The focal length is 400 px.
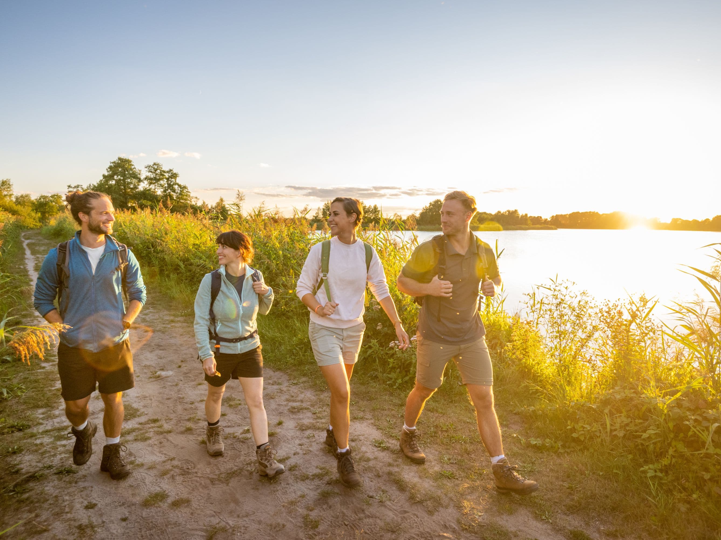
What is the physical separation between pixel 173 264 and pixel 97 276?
947cm

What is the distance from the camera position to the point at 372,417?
14.6 ft

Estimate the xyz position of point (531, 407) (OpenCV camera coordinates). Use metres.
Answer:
(1.90, 1.52, 4.38)

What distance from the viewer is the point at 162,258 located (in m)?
13.0

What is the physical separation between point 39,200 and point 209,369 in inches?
3409

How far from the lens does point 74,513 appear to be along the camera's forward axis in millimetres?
2794

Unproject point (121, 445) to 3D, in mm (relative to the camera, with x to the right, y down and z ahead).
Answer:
(-1990, 1467, 3343)

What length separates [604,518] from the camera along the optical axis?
9.44ft

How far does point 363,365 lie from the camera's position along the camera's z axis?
18.7 feet

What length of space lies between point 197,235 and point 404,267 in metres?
10.2

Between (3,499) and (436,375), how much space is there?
334 cm

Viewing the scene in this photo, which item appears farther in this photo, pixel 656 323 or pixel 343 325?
pixel 656 323

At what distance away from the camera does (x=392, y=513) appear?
2.87m

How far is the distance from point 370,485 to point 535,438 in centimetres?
182

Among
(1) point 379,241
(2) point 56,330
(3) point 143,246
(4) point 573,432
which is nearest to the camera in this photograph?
(2) point 56,330

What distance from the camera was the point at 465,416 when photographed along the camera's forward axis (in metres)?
4.44

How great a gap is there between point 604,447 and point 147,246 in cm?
1468

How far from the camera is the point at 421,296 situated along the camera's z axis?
3.28 metres

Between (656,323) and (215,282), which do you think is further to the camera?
(656,323)

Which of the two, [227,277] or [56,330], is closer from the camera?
[56,330]

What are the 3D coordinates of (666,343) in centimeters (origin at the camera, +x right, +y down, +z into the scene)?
(318, 76, 408)

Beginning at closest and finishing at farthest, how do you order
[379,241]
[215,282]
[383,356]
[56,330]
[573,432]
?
[56,330]
[215,282]
[573,432]
[383,356]
[379,241]

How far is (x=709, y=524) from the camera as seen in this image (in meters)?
2.71
